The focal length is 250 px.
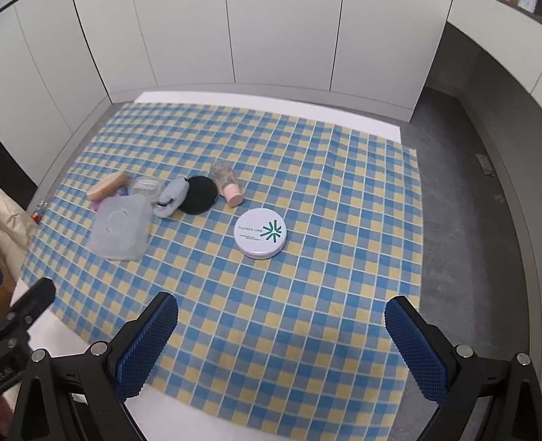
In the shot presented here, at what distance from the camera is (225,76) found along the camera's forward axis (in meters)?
1.093

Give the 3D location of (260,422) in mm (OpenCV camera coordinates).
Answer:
(-12, 193, 182)

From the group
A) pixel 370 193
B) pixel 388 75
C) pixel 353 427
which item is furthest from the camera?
pixel 388 75

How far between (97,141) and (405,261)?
1.827ft

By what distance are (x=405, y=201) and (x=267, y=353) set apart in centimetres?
25.5

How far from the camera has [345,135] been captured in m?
0.364

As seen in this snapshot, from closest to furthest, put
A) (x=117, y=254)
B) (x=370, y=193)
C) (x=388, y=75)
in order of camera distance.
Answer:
(x=117, y=254) < (x=370, y=193) < (x=388, y=75)

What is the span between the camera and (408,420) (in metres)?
0.474

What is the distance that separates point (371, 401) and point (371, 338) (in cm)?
7.0

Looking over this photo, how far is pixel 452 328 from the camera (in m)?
0.598

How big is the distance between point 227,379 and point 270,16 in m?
1.155

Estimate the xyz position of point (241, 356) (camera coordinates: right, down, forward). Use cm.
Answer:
(-3.0, 13.2, 21.7)

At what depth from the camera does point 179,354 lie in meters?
0.217

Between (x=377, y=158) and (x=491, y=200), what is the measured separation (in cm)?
101.7

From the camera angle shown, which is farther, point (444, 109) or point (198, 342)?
point (444, 109)

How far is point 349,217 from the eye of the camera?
291mm

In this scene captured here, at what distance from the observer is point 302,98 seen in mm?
1139

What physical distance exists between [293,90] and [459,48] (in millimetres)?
1221

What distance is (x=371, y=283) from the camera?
249mm

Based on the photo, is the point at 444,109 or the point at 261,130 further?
the point at 444,109

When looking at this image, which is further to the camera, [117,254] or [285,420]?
[117,254]

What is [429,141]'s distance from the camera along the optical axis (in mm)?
1020

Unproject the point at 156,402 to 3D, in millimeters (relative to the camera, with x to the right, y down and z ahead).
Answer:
(-121, 188, 189)
